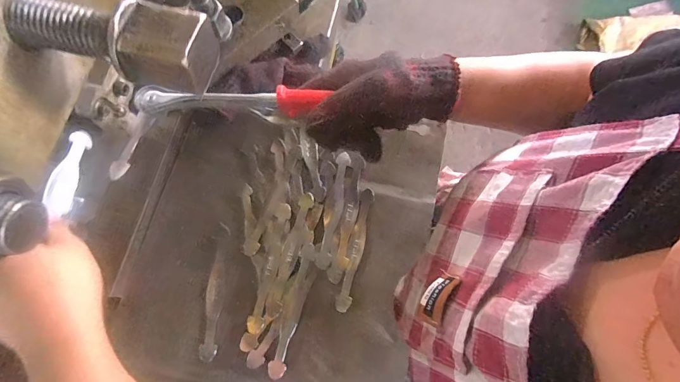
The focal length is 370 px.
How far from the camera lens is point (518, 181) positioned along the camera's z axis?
0.277 metres

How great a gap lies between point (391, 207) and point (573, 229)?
0.242m

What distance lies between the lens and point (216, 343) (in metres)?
0.413

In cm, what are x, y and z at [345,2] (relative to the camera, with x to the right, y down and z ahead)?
(2.2, -76.8, 150.3)

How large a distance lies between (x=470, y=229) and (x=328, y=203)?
200 millimetres

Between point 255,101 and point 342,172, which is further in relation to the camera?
point 342,172

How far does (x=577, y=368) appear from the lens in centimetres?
19.5

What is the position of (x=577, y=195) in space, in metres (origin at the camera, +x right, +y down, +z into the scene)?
(0.150, 0.003, 0.233)

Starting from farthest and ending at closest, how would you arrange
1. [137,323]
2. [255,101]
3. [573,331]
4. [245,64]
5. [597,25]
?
[597,25] > [245,64] > [137,323] > [255,101] > [573,331]

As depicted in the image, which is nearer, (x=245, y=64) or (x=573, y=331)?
(x=573, y=331)

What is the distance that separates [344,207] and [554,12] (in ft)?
6.392

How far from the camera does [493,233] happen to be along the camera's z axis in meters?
0.270

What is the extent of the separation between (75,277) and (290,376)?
24.3cm

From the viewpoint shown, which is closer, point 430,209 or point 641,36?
point 430,209

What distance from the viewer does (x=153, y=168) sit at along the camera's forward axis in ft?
1.453

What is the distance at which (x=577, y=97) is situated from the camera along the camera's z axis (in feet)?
1.215

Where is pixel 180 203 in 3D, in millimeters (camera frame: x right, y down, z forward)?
(-190, 15, 440)

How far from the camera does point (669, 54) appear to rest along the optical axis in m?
0.294

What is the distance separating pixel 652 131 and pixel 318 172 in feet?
1.074

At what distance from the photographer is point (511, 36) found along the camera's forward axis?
2.060 meters

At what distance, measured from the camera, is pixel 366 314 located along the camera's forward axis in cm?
41.4

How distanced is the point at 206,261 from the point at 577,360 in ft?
1.214

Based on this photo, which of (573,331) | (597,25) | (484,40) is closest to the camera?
(573,331)
